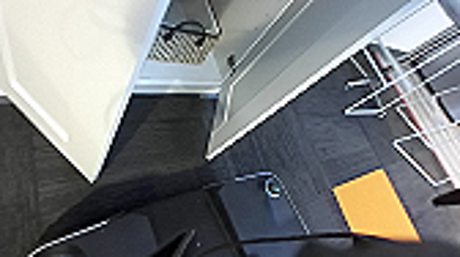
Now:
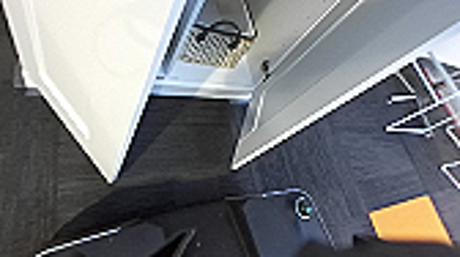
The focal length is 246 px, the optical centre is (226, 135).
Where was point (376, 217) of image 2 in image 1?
[339, 192]
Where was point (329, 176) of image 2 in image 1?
[296, 158]
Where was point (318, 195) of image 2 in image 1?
[288, 177]
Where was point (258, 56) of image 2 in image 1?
[224, 51]
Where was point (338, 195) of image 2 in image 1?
[305, 175]
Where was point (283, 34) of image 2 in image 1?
[245, 30]
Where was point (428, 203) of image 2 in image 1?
[382, 175]
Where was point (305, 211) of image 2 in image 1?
[274, 190]
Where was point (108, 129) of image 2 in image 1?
[89, 132]
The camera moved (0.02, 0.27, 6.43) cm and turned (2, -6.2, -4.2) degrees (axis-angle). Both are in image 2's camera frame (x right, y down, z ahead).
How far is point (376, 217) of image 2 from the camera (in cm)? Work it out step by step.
Same point in image 1: (339, 192)
Lens distortion: small
Corrected for the turn = (339, 192) rotated by (-2, 6.2, 4.2) degrees = (369, 214)
Shift in x = 369 - 376 = -7 px, too small to triangulate
Depth ≈ 119.6 cm
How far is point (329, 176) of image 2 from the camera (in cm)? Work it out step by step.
Same point in image 1: (296, 158)
Lens distortion: small
Corrected for the turn = (296, 158) rotated by (-2, 6.2, 4.2) degrees = (324, 174)
Shift in x = 324 - 329 = -5 px, too small to triangulate
Depth ≈ 117.9 cm
